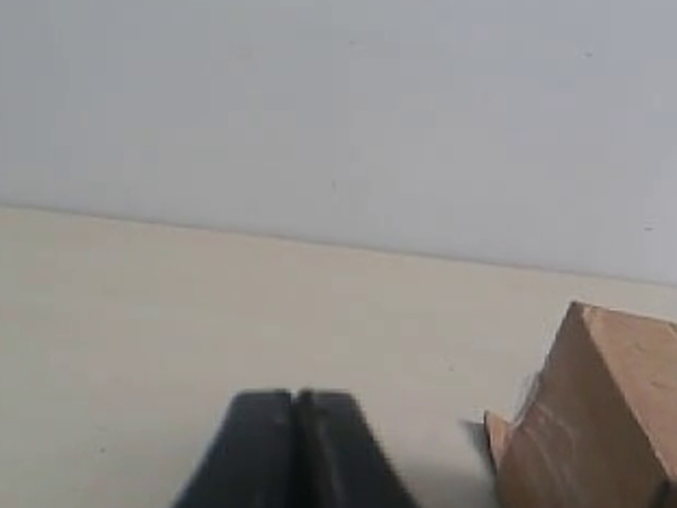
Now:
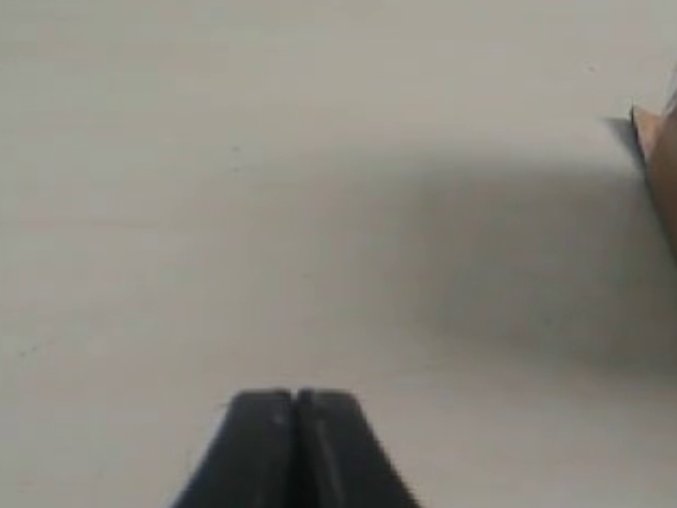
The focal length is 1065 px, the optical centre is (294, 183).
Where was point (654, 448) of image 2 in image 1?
out of view
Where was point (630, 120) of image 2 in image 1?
[483, 424]
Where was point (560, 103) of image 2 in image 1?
[420, 401]
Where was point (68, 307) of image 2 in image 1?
out of view
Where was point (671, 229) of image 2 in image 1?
out of view
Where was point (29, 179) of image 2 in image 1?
out of view
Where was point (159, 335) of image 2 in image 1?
out of view
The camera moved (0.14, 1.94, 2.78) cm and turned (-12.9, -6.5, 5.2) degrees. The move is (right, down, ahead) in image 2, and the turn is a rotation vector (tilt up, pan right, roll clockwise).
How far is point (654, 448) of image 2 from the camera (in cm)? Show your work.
Match in image 1: out of view, so can't triangulate
Depth by eye ≈ 36.9 cm
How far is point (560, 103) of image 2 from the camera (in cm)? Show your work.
Match in image 1: (420, 401)
Lens distortion: small
Corrected for the turn = (420, 401) rotated by (12.9, 6.5, -5.2) degrees = (550, 142)
Parallax in y = 142 − 103 = 39 px
Pixels from centre = 142 − 183 = -41 px
Depth = (focal length × move down − pixels from centre × move ahead) ÷ parallax = (1065 × 1.94 − (-41) × 2.78) ÷ 39 = (2066.1 − (-113.98)) ÷ 39 = 2180.08 ÷ 39 = 55.9 cm
